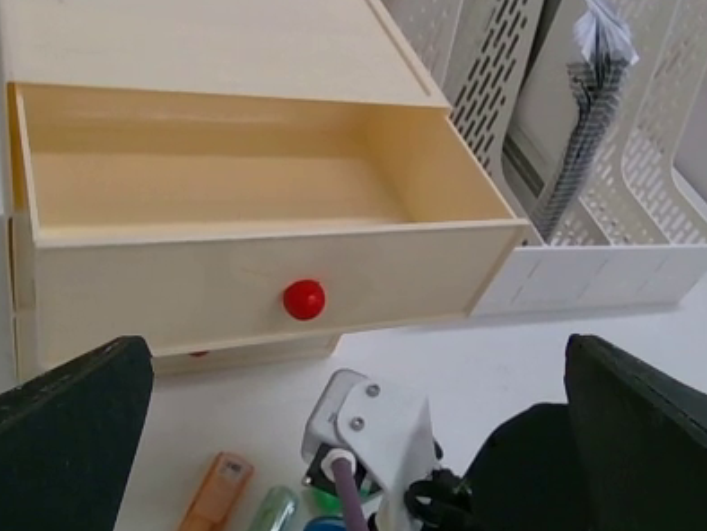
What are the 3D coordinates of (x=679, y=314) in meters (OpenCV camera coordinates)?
(0.353, 0.053, 0.743)

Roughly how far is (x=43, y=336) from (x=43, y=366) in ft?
0.061

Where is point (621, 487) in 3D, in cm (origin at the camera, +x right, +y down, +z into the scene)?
(4.5, 3.7, 11.4)

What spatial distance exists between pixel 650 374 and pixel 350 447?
19.1 centimetres

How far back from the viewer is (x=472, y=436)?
54.7 centimetres

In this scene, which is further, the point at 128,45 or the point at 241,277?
the point at 128,45

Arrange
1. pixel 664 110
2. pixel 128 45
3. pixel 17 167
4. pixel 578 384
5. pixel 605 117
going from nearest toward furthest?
pixel 578 384 → pixel 17 167 → pixel 128 45 → pixel 605 117 → pixel 664 110

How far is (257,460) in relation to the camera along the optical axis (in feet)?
1.571

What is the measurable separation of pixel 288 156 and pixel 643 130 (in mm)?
521

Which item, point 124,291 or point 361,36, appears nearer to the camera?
point 124,291

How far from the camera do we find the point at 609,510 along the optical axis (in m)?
0.121

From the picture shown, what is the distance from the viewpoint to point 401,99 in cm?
38.9

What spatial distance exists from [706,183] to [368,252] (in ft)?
2.622

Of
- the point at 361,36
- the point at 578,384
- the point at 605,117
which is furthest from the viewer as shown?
the point at 605,117

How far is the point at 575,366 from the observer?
14.3cm

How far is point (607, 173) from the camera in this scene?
74.9 centimetres

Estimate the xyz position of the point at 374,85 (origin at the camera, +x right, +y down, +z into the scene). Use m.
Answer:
(0.012, -0.100, 0.392)

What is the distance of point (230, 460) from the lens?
1.507 feet

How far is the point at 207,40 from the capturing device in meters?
0.372

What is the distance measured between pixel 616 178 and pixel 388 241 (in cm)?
50.1

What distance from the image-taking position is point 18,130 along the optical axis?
0.999ft

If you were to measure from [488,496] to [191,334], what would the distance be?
0.488ft

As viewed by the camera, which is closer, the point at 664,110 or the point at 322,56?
the point at 322,56
